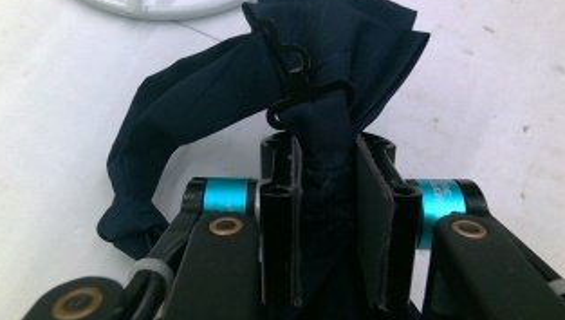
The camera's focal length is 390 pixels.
**Question:** How far is point (477, 299) to point (555, 201) (meters)?
**Answer:** 0.118

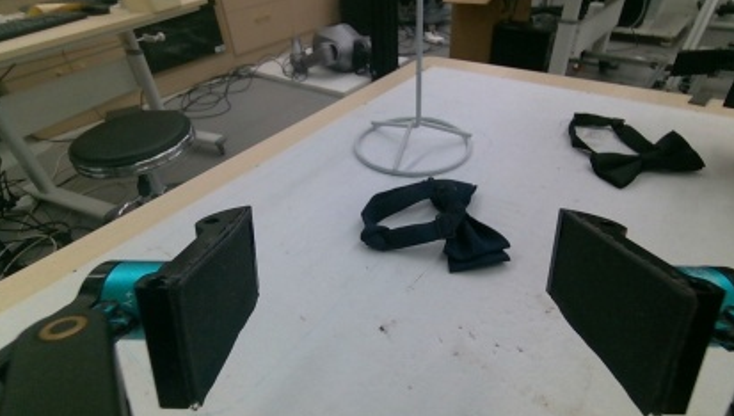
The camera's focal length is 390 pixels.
**Question:** How far is point (141, 256) to point (317, 66) (meters)?
**Answer:** 2.376

